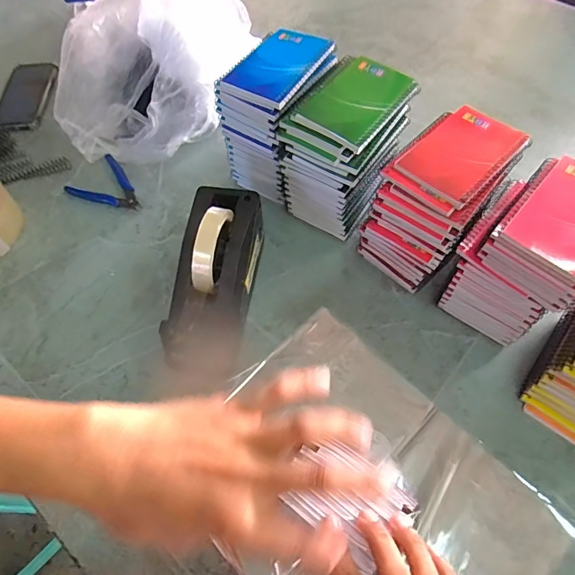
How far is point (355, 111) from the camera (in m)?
0.478
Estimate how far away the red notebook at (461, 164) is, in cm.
44.3
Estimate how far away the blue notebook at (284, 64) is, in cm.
52.0
